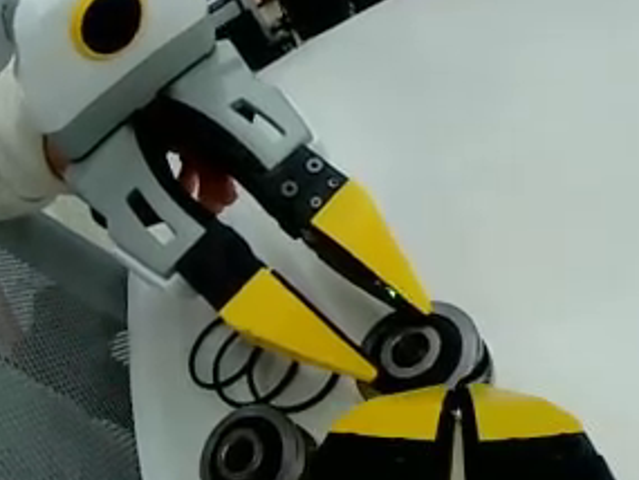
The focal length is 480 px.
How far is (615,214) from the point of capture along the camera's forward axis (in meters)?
0.16

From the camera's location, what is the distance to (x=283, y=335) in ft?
0.46

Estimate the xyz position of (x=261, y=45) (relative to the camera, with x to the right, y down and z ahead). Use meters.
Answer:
(-0.501, -1.453, 3.444)

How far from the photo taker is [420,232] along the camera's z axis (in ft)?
0.69

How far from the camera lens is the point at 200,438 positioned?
18.6 centimetres

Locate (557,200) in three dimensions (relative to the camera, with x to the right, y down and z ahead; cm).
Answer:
(9.7, -1.5, 17.8)

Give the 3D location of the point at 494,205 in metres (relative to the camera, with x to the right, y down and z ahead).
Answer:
(0.075, -0.014, 0.196)

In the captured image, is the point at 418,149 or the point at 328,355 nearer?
the point at 328,355

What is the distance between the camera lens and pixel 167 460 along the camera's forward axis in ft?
0.61

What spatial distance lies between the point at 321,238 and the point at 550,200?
9.9 centimetres

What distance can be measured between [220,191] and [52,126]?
8.4cm

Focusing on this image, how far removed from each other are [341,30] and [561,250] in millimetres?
457

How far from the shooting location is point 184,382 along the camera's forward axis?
0.710ft

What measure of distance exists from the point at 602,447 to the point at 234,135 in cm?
14.9

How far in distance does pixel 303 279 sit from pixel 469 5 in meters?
0.34

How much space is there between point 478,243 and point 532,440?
0.12 m

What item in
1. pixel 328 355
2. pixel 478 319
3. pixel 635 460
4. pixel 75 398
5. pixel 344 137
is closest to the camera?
pixel 635 460

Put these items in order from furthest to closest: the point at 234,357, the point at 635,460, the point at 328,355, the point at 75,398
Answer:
the point at 75,398, the point at 234,357, the point at 328,355, the point at 635,460

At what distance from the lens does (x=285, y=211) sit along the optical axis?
15.5cm

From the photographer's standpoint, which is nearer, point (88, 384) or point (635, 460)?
point (635, 460)

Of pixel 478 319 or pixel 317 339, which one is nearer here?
pixel 317 339

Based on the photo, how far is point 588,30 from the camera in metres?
0.26

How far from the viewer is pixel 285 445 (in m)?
0.14
